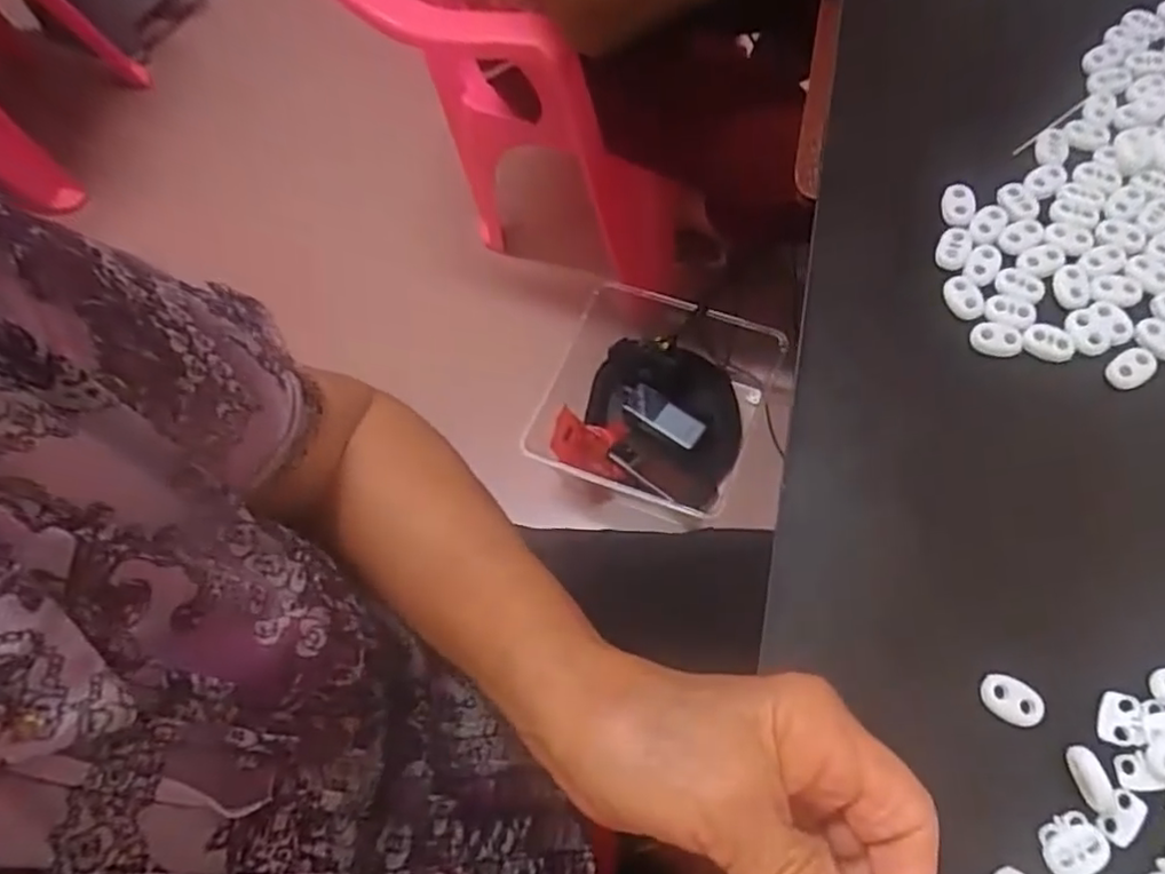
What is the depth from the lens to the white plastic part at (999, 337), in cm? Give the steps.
Opposite edges: (969, 336), (1023, 344)
Actual size across the view ≈ 2.5 cm
Size in pixels = √((1023 - 969)² + (344 - 336)²) = 55 px
Focal length ≈ 730 px
Depth = focal length · actual size / size in pixels = 730 · 2.5 / 55 = 33.2 cm
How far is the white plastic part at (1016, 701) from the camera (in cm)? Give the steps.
Opposite edges: (980, 682), (1043, 719)
Actual size across the view ≈ 2.8 cm
Size in pixels = √((1043 - 980)² + (719 - 682)²) = 73 px
Depth = focal length · actual size / size in pixels = 730 · 2.8 / 73 = 28.0 cm
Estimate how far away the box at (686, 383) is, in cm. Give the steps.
Opposite edges: (559, 370), (781, 460)
Actual size across the view ≈ 36.0 cm
Size in pixels = √((781 - 559)² + (460 - 370)²) = 240 px
Depth = focal length · actual size / size in pixels = 730 · 36.0 / 240 = 109.5 cm
